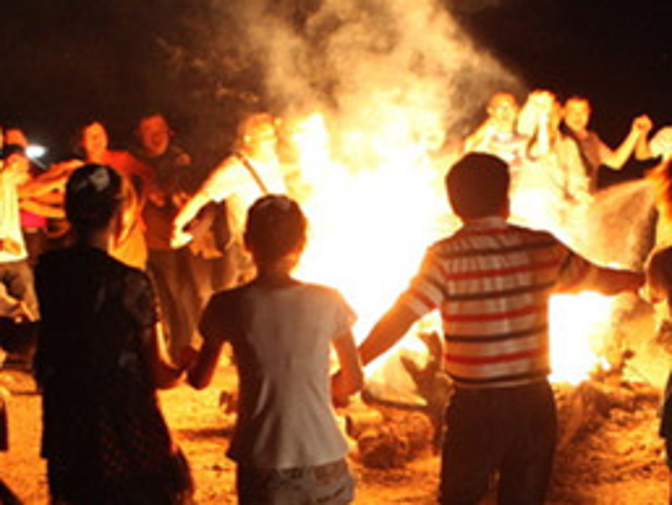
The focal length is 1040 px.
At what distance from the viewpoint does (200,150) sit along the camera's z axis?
29.1 metres

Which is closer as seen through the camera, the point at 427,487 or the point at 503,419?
the point at 503,419

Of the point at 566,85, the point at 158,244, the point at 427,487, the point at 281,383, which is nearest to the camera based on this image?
the point at 281,383

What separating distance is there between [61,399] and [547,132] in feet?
22.2

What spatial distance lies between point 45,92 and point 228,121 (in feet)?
36.8

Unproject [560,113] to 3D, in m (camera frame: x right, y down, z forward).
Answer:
(2.23, -1.37, 10.11)

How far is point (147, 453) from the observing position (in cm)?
391

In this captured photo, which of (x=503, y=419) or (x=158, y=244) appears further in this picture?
(x=158, y=244)

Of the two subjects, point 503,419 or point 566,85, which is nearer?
point 503,419

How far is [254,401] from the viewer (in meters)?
3.77

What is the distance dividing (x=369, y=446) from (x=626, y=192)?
22.4 ft

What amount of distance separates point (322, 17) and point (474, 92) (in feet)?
12.2

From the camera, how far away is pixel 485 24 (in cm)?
4018

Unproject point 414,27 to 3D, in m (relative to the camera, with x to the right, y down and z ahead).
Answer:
(0.95, -2.67, 12.30)

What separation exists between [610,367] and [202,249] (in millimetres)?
3779

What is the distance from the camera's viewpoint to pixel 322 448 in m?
3.76

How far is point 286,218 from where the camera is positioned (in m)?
3.77

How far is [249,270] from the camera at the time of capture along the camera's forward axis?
10.2 m

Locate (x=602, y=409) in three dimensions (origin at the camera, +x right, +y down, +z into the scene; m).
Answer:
(1.95, 1.15, 7.41)

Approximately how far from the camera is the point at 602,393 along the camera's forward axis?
751 centimetres

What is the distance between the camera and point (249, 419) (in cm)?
375

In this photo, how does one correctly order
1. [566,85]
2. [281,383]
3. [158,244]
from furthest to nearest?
1. [566,85]
2. [158,244]
3. [281,383]

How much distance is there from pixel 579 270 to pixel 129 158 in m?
6.22
